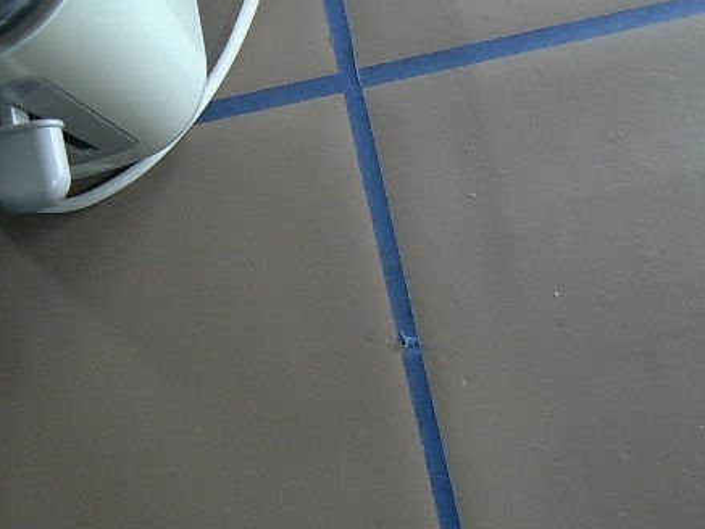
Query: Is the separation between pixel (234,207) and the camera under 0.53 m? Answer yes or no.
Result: Yes.
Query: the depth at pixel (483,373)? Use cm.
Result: ~36.9 cm.
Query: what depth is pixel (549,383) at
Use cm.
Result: ~36.8 cm.
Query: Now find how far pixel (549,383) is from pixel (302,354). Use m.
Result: ~0.123 m.
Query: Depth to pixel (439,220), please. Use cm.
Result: ~37.3 cm.
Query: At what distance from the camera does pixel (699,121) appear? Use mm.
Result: ~373 mm.
